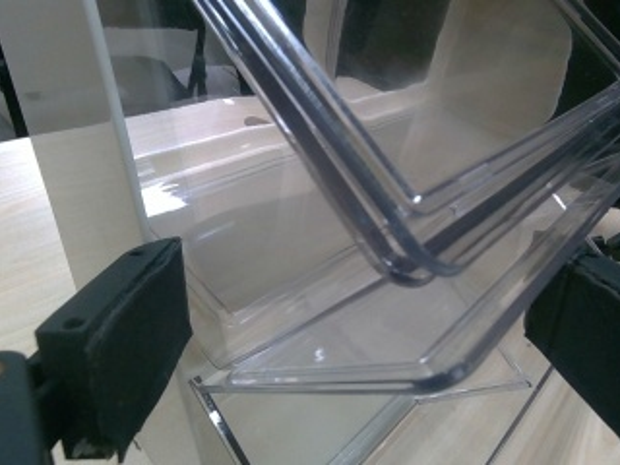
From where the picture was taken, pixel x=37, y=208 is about 34.5 centimetres away.
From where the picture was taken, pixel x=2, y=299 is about 27.4 centimetres away.
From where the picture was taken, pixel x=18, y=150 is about 40.3 centimetres away.
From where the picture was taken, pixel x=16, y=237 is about 31.7 centimetres away.
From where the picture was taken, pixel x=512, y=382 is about 27.9 centimetres away.
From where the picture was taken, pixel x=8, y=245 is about 31.1 centimetres away.
